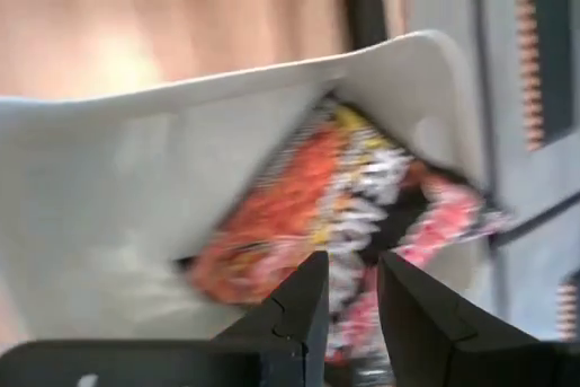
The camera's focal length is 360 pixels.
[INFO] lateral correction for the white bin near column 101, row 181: Left.
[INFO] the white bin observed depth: 16 cm.
